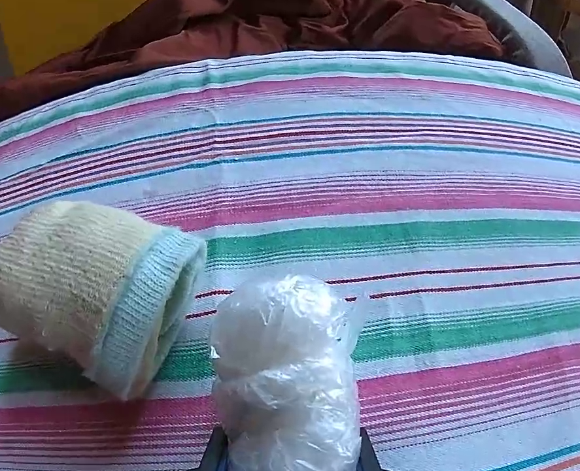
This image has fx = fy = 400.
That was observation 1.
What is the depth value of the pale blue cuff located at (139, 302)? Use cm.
10.9 cm
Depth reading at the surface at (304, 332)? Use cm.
9.2 cm
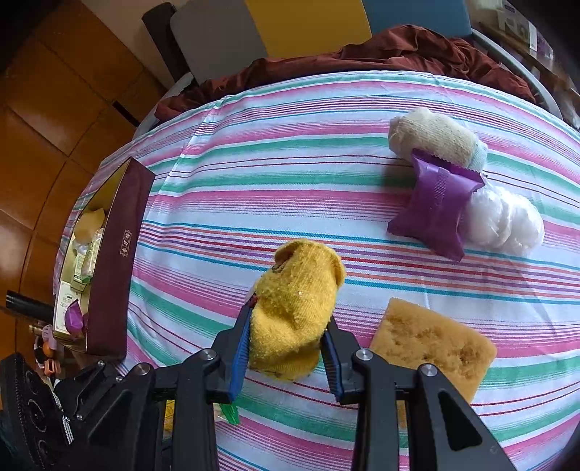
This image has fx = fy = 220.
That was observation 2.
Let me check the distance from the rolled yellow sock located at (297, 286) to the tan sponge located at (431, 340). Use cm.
7.2 cm
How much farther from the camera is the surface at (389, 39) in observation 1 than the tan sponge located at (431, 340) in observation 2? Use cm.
30.7 cm
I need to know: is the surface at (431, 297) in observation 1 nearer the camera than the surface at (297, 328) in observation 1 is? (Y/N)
N
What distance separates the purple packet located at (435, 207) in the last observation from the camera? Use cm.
10.6 cm
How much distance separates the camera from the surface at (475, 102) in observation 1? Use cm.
22.9 cm
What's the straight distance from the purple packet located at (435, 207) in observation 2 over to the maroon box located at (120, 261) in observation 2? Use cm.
30.5 cm
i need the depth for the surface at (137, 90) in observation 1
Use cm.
24.4 cm
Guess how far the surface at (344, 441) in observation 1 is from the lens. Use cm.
8.7 cm
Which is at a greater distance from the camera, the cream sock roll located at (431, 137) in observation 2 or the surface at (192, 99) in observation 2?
The surface at (192, 99) in observation 2
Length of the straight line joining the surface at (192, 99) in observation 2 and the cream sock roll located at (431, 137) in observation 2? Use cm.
55.6 cm
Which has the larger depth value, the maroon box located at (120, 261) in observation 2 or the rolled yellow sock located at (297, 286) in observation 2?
The maroon box
